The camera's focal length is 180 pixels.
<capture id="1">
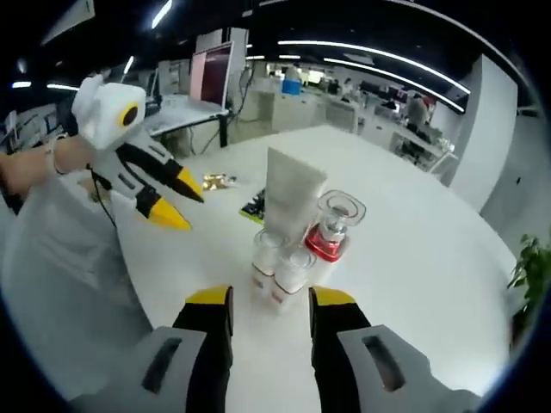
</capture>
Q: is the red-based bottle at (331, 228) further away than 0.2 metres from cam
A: No.
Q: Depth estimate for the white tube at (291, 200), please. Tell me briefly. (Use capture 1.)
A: About 0.160 metres from the camera.
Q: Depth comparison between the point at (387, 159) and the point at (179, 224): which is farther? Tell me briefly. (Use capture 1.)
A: That's the point at (387, 159).
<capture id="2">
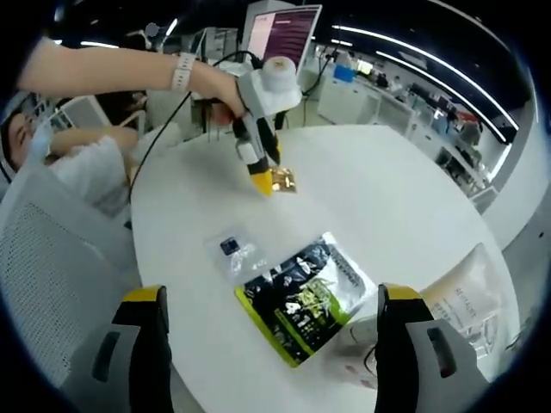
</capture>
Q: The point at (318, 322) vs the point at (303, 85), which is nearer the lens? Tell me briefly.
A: It's the point at (318, 322).
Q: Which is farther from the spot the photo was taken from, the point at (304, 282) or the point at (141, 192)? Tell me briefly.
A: I think the point at (141, 192).
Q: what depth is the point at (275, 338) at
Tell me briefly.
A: I'd say 0.163 metres.
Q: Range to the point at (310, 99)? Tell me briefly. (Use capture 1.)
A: Roughly 2.386 metres.
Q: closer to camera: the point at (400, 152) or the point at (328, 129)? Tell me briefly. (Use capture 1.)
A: The point at (328, 129) is closest.
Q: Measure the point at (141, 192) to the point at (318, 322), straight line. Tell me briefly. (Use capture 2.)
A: It's about 0.347 metres.
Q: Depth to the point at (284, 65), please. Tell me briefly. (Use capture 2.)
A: Roughly 0.161 metres from the viewpoint.
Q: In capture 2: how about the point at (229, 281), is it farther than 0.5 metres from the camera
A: No.
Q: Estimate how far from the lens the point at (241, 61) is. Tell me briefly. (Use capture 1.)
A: Around 3.318 metres.
